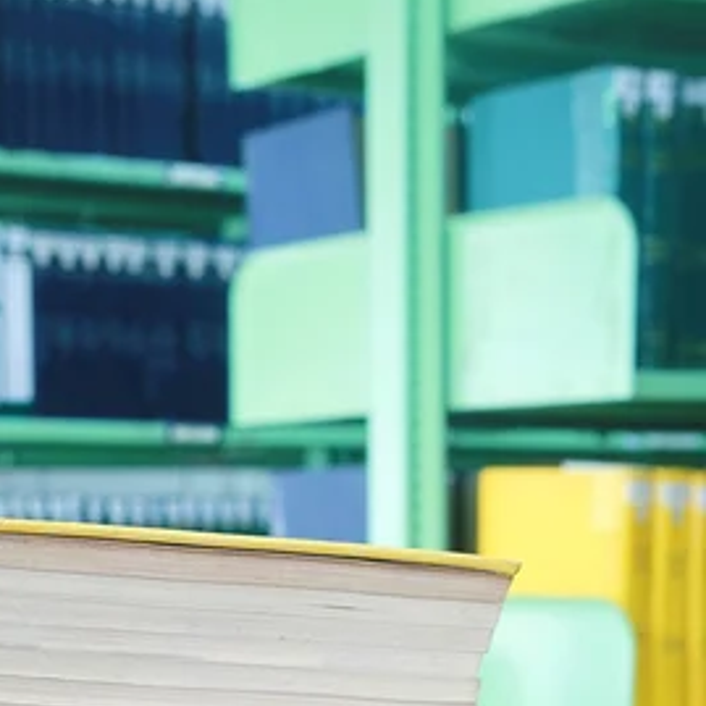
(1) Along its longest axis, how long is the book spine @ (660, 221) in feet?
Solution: 0.9 ft.
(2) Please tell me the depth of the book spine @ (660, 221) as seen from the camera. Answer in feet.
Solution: 10.8 ft.
